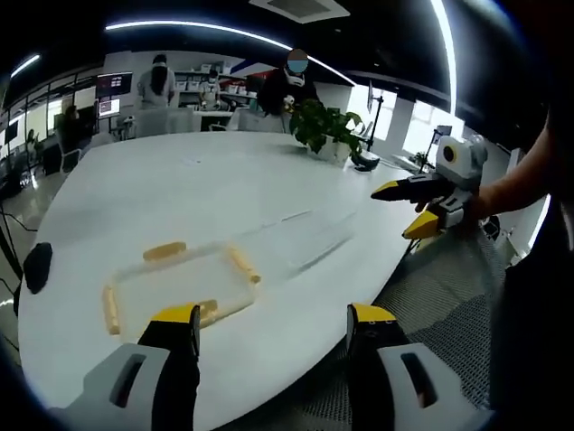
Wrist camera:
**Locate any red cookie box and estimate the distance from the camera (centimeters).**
No red cookie box in this image.

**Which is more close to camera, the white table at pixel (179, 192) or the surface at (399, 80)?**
The white table at pixel (179, 192).

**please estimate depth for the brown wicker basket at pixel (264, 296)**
Can't see any brown wicker basket.

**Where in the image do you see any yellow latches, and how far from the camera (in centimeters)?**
(242, 264), 24.6 cm

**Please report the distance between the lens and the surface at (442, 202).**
Around 19.1 cm.

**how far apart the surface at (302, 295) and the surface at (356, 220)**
Around 26.9 cm.

